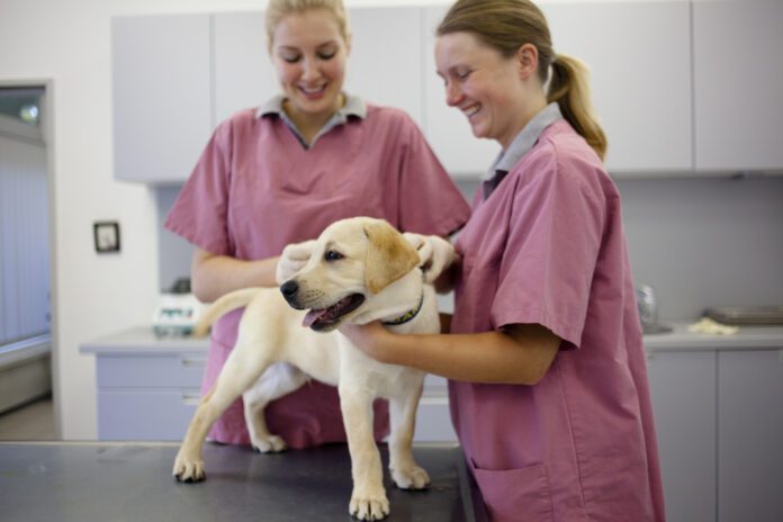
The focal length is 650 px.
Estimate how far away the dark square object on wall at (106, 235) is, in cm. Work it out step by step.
Opposite edges: (106, 220), (106, 253)
Actual span ~ 16.4 cm
Span in pixels = 253 - 220 = 33 px
Distance from the camera = focal length * actual span / span in pixels = 650 * 16.4 / 33 = 323.0 cm
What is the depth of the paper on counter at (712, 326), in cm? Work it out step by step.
Opposite edges: (688, 325), (739, 329)
Actual span ~ 21.9 cm
Span in pixels = sqrt((739 - 688)**2 + (329 - 325)**2) = 51 px
Distance from the camera = focal length * actual span / span in pixels = 650 * 21.9 / 51 = 279.1 cm
